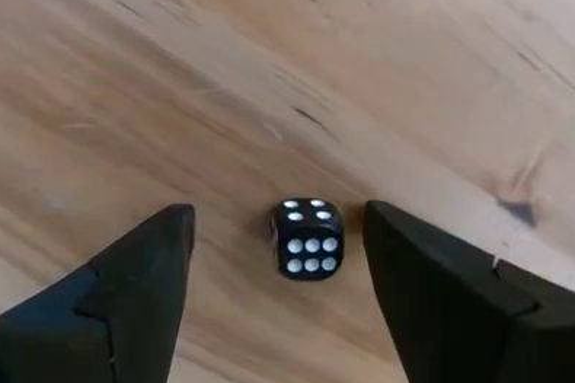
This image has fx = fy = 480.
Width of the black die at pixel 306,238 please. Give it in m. Around 0.015 meters across.
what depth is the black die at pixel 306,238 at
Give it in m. 0.103 meters.
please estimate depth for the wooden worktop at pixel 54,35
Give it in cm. Around 9.4 centimeters.
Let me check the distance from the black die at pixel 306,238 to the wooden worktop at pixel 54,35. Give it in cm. 6.7 centimeters
